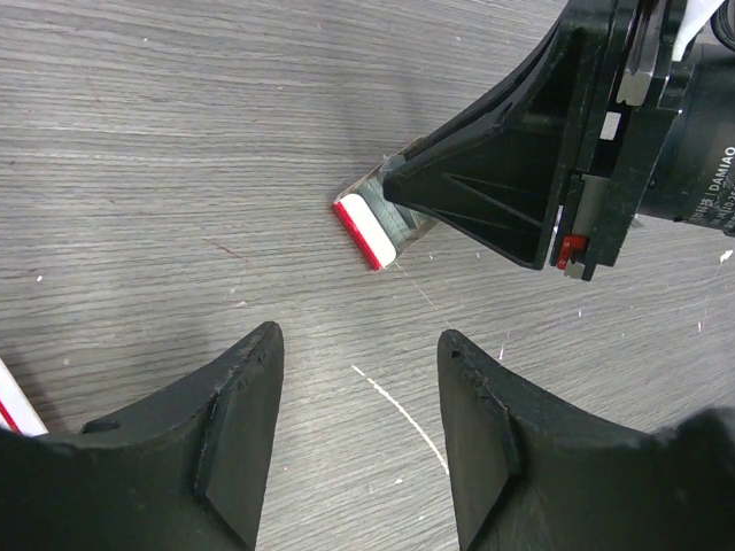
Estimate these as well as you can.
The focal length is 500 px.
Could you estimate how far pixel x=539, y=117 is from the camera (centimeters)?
15.9

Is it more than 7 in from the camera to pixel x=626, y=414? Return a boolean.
True

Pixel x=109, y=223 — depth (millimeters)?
183

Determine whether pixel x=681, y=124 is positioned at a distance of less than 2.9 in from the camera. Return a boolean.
False

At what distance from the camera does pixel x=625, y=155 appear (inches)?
5.5

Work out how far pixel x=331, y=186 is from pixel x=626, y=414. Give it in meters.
0.261

